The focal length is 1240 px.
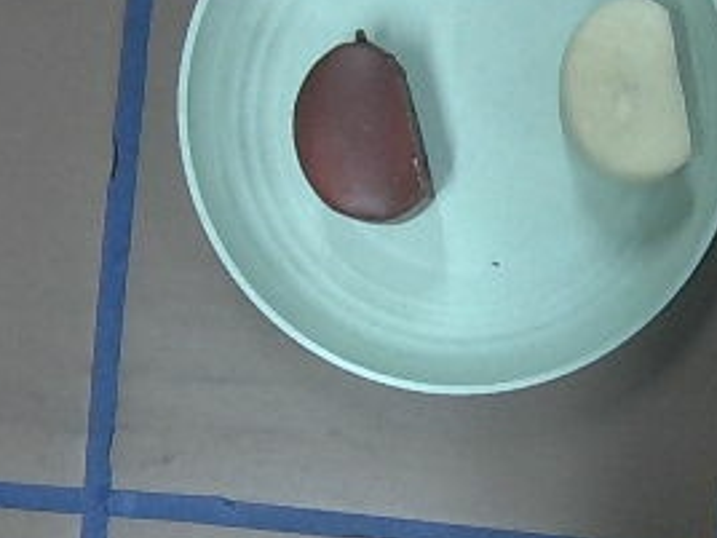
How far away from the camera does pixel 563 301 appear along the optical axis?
455 mm

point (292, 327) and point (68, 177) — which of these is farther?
point (68, 177)

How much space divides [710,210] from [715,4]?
7.2 cm

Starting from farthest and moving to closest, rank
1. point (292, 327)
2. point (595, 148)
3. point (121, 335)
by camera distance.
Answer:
point (121, 335), point (292, 327), point (595, 148)

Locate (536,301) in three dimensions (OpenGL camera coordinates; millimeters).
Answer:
(66, -12, -457)

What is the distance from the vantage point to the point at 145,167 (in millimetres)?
483

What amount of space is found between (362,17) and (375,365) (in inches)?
5.08

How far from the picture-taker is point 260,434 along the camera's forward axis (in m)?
0.47

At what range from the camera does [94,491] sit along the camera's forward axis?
1.588 ft

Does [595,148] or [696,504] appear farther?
[696,504]

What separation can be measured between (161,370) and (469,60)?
164mm

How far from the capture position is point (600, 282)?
0.45 m

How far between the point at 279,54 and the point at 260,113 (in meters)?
0.02

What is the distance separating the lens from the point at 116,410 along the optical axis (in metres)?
0.48

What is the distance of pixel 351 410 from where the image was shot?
470 millimetres

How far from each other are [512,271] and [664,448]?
88mm

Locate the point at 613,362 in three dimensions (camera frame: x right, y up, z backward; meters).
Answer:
(0.096, -0.035, -0.457)

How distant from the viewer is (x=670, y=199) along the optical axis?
444 millimetres

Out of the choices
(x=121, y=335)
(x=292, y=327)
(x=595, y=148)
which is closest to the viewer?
(x=595, y=148)

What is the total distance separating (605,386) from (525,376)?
0.04 meters

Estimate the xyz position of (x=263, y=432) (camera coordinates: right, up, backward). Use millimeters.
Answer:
(-36, -62, -475)

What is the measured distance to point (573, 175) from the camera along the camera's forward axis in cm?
45.6
